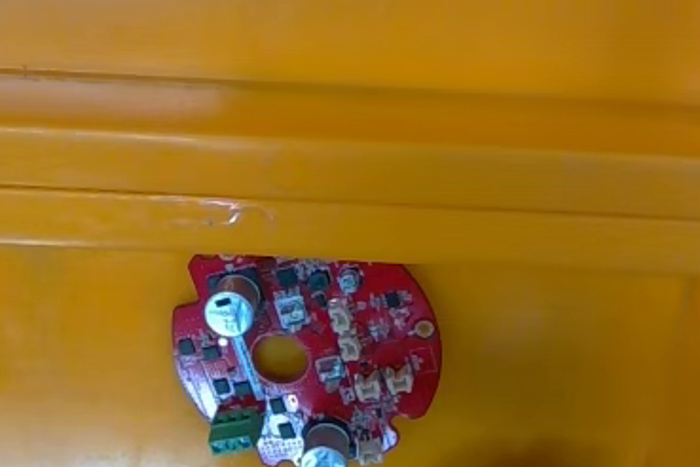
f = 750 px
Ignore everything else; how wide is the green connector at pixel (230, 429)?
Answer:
0.7 inches
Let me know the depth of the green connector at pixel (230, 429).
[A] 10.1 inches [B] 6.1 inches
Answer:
[A]
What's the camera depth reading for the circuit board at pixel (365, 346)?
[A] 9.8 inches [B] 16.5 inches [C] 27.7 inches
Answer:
[A]
